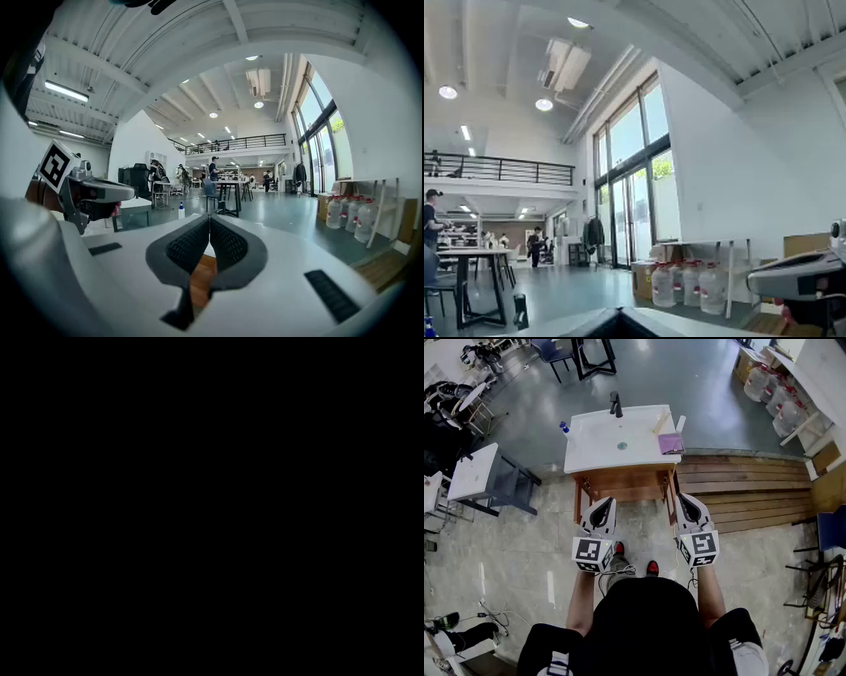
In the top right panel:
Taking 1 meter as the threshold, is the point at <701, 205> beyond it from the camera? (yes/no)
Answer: Yes
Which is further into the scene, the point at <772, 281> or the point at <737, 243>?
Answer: The point at <737, 243>
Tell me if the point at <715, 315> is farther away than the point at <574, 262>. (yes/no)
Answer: No
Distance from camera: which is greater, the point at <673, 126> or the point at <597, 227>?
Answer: The point at <597, 227>
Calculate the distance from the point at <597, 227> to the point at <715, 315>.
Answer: 3.75 meters
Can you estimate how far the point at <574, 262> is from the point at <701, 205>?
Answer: 4.70 meters
